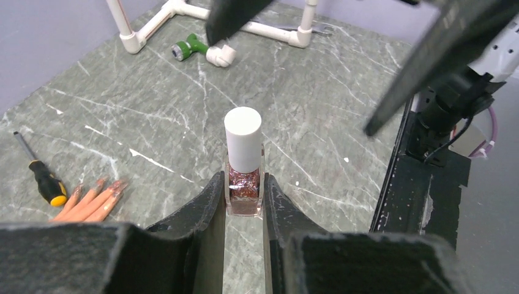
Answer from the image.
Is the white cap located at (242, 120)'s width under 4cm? Yes.
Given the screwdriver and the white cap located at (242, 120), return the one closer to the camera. white cap
